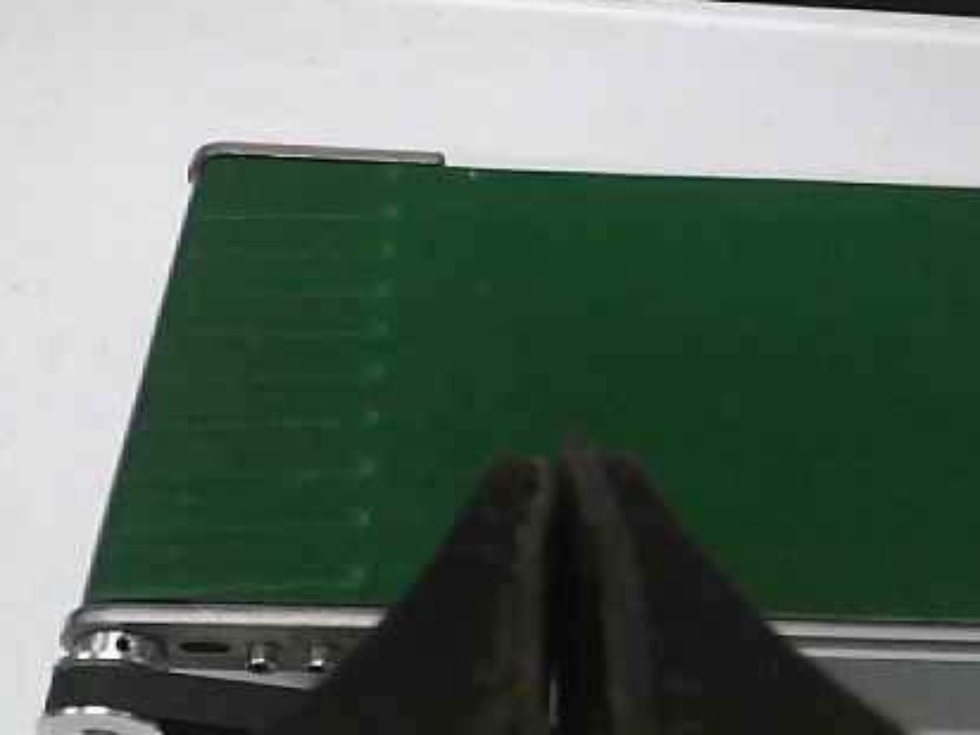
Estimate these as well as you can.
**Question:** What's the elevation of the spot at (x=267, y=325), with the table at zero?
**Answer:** around 65 mm

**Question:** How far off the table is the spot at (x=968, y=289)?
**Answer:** around 67 mm

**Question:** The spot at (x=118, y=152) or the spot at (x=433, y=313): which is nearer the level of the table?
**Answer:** the spot at (x=118, y=152)

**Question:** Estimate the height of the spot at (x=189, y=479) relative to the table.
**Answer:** around 66 mm

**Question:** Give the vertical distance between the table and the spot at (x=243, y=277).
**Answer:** around 66 mm

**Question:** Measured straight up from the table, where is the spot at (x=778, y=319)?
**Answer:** around 66 mm

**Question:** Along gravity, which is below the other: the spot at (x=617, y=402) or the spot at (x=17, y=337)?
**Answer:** the spot at (x=17, y=337)

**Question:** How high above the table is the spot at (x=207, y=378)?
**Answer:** around 65 mm

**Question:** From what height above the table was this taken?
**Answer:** around 335 mm

